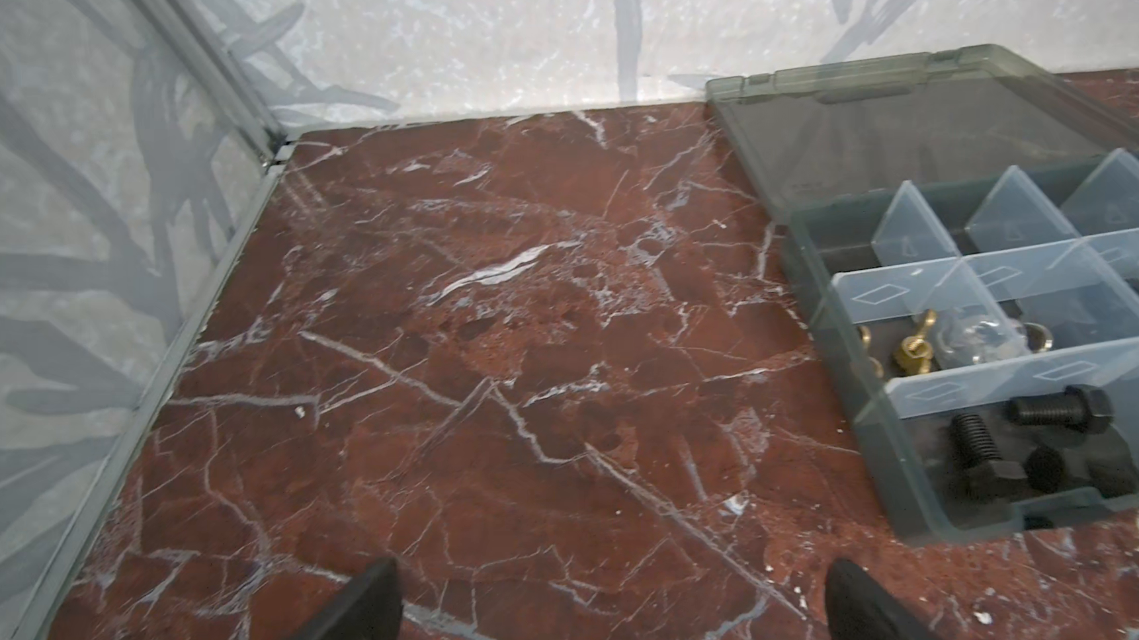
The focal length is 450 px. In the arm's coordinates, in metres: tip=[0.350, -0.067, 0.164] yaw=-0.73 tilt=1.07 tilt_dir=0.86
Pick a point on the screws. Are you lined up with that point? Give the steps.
Screws: at (1057, 410)
Going straight down, the gripper lands at: (626, 632)
Error right in the picture ≈ 0.247 m
Error up in the picture ≈ 0.095 m
Picture right, in the arm's axes = (cos(yaw), sin(yaw)) = (cos(-0.73), sin(-0.73)) = (0.745, -0.667)
Picture up, in the arm's axes = (-sin(yaw), cos(yaw)) = (0.667, 0.745)
Move = error right * picture right + error up * picture up = 0.247 * (0.745, -0.667) + 0.095 * (0.667, 0.745) = (0.247, -0.094) m
Target = tip + move = (0.350, -0.067) + (0.247, -0.094) = (0.597, -0.161) m
Distance to move = sqrt(0.247^2 + (-0.094)^2) = 0.264 m
Lined up (within 0.02 m)? 0.264 >= 0.02, so no
